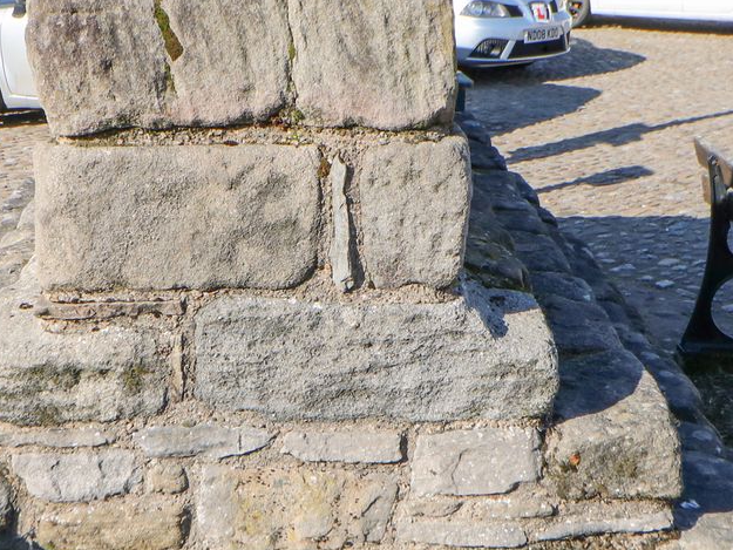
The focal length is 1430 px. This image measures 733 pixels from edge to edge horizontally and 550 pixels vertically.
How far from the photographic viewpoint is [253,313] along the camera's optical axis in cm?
315

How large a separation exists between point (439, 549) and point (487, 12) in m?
10.2

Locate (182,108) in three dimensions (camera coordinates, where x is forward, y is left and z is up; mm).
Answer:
(3074, 399, 360)

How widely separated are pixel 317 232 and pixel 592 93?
987 cm

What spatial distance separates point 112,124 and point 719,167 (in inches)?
137

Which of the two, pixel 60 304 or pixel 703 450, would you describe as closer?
pixel 60 304

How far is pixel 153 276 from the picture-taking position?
3.12 meters

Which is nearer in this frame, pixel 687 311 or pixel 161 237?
pixel 161 237

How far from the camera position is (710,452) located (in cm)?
380

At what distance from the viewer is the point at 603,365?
3660 millimetres

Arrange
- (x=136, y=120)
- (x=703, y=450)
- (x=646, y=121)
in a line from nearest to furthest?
1. (x=136, y=120)
2. (x=703, y=450)
3. (x=646, y=121)

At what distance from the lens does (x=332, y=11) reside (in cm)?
306

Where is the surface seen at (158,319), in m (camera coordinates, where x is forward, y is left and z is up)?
(3.16, 0.46, -0.10)

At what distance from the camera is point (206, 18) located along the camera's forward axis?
3.05m

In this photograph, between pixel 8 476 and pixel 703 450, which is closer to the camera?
pixel 8 476

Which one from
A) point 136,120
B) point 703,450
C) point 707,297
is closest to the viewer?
point 136,120

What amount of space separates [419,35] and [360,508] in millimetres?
1077

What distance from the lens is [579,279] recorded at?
4765mm

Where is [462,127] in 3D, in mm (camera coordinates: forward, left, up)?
(7166, -478, 738)

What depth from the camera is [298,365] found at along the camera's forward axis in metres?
3.18

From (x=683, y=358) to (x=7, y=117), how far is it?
728 cm

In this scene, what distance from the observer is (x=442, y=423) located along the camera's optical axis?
10.7ft

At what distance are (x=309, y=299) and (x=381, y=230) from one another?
0.74ft
